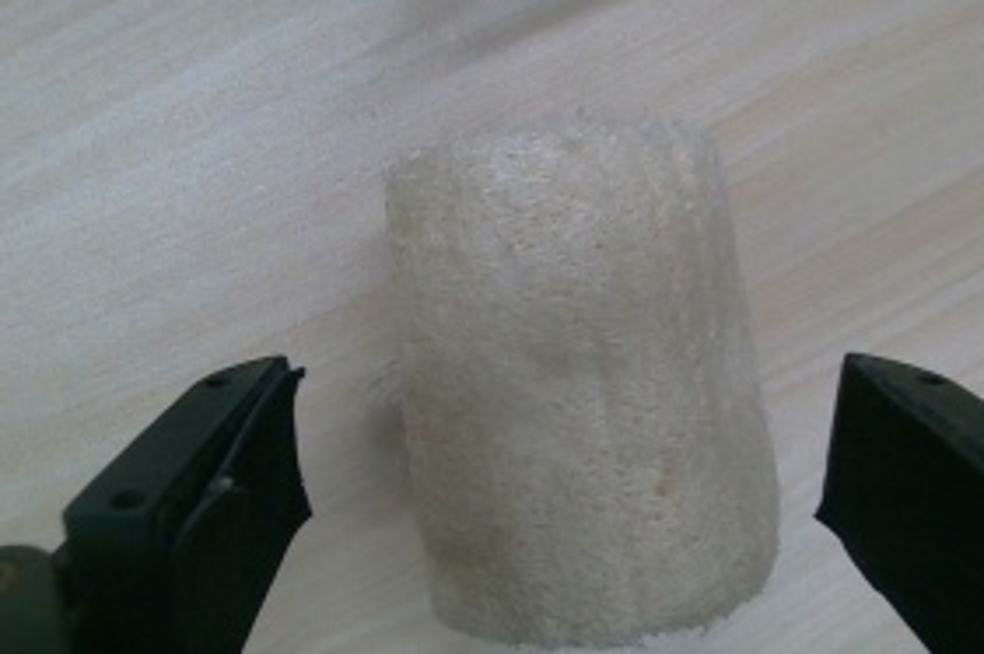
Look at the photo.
Prompt: Determine the physical width of the sponge. Round it. Reply in plain English.
Response: A grasp on the sponge requires a jaw opening of about 0.06 m.

Prompt: Give me the depth of the sponge. Round it. Reply in plain English.
Response: The distance between the lens and the sponge is 0.11 m.

